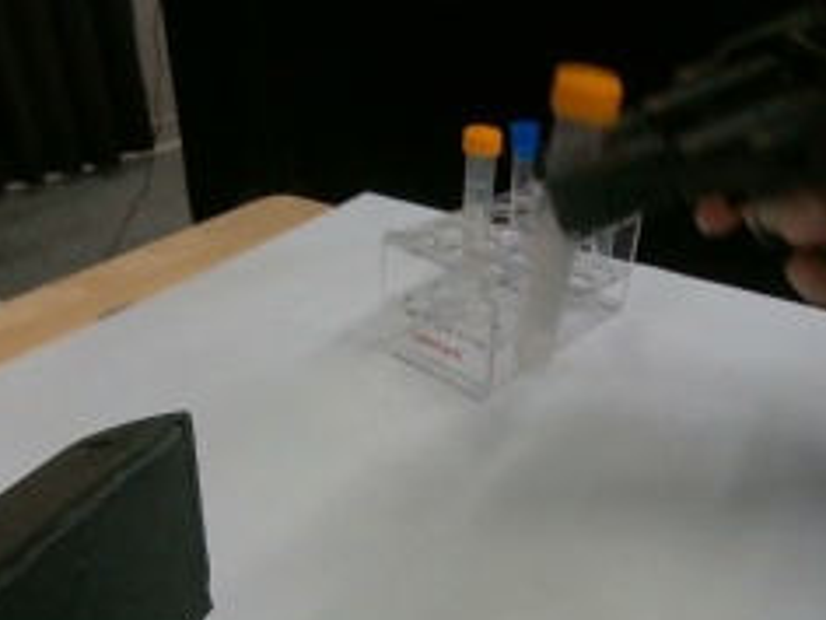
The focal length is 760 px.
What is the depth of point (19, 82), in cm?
205.0
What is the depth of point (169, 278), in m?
0.549
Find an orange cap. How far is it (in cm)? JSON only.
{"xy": [589, 85], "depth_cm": 23.7}
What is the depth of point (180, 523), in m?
0.086
